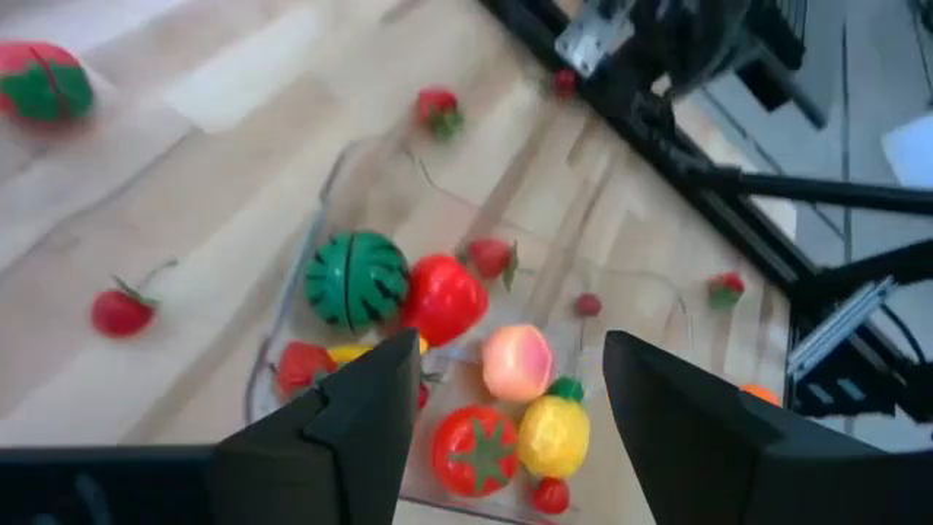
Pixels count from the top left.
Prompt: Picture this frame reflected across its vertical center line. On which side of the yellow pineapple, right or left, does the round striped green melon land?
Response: right

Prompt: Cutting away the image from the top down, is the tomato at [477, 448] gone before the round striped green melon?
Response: no

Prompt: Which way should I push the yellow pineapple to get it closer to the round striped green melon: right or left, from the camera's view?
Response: left

